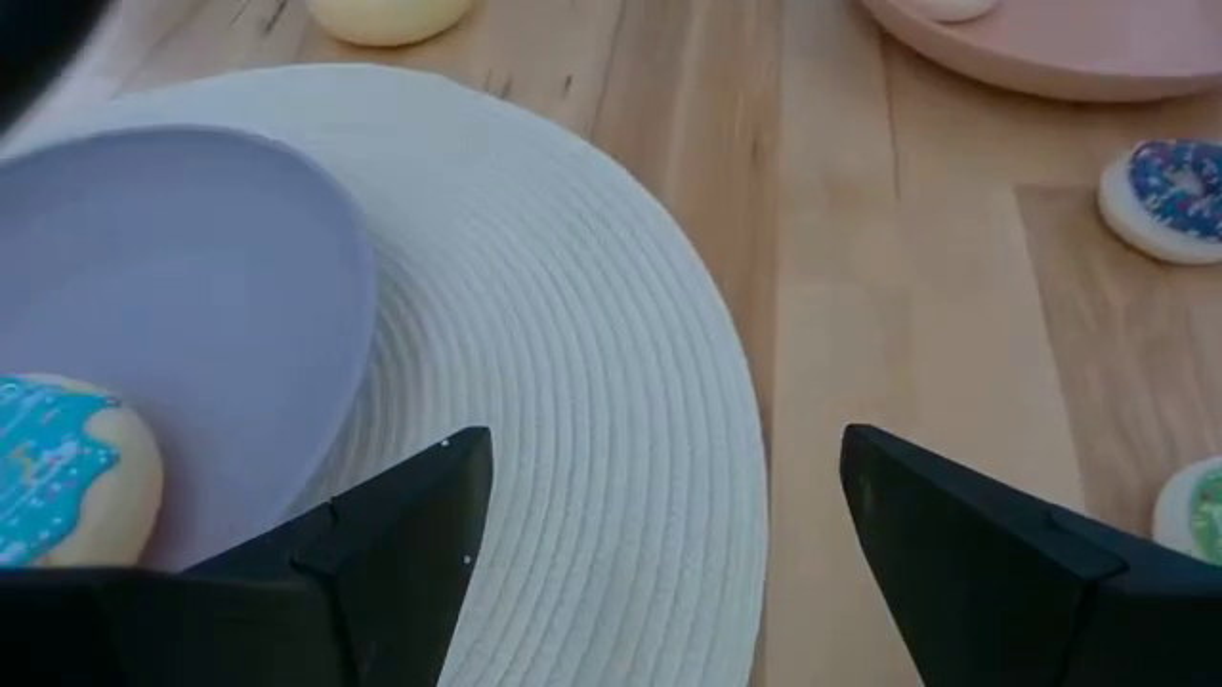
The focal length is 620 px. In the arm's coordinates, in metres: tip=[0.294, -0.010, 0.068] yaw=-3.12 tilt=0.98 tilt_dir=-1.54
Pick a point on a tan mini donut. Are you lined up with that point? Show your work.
Tan mini donut: pixel (121, 502)
Going straight down, the gripper lands at: (661, 565)
Offset right in the image ≈ -0.135 m
Offset up in the image ≈ 0.010 m
Image right, in the arm's axes = (cos(yaw), sin(yaw)) = (cos(-3.12), sin(-3.12)) = (-1.000, -0.022)
Image up, in the arm's axes = (-sin(yaw), cos(yaw)) = (0.022, -1.000)
Move = offset right × image right + offset up × image up = -0.135 × (-1.000, -0.022) + 0.010 × (0.022, -1.000) = (0.135, -0.007) m
New position = tip + move = (0.294, -0.010) + (0.135, -0.007) = (0.429, -0.017) m
Distance to move = √(0.135² + (-0.007)²) = 0.135 m
Lined up (within 0.02 m)? 0.135 ≥ 0.02, so no
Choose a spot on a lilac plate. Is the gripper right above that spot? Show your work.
Lilac plate: pixel (188, 270)
Going straight down, the gripper lands at: (661, 565)
Offset right in the image ≈ -0.161 m
Offset up in the image ≈ 0.100 m
Image right, in the arm's axes = (cos(yaw), sin(yaw)) = (cos(-3.12), sin(-3.12)) = (-1.000, -0.022)
Image up, in the arm's axes = (-sin(yaw), cos(yaw)) = (0.022, -1.000)
Move = offset right × image right + offset up × image up = -0.161 × (-1.000, -0.022) + 0.100 × (0.022, -1.000) = (0.163, -0.096) m
New position = tip + move = (0.294, -0.010) + (0.163, -0.096) = (0.457, -0.106) m
Distance to move = √(0.163² + (-0.096)²) = 0.189 m
Lined up (within 0.02 m)? 0.189 ≥ 0.02, so no
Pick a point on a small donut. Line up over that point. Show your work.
Small donut: pixel (1159, 187)
Going straight down, the gripper lands at: (661, 565)
Offset right in the image ≈ 0.171 m
Offset up in the image ≈ 0.114 m
Image right, in the arm's axes = (cos(yaw), sin(yaw)) = (cos(-3.12), sin(-3.12)) = (-1.000, -0.022)
Image up, in the arm's axes = (-sin(yaw), cos(yaw)) = (0.022, -1.000)
Move = offset right × image right + offset up × image up = 0.171 × (-1.000, -0.022) + 0.114 × (0.022, -1.000) = (-0.168, -0.118) m
New position = tip + move = (0.294, -0.010) + (-0.168, -0.118) = (0.126, -0.128) m
Distance to move = √((-0.168)² + (-0.118)²) = 0.205 m
Lined up already (within 0.02 m)? 0.205 ≥ 0.02, so no
